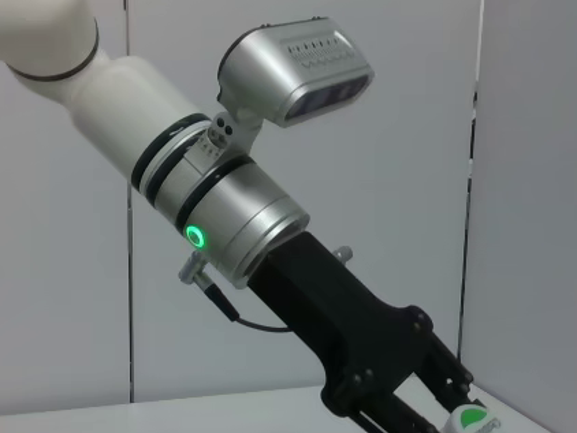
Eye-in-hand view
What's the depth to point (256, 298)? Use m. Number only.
0.947
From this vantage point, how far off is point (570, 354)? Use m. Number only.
0.819
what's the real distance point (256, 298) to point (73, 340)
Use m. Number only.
0.204
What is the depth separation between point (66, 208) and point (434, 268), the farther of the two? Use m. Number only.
0.133
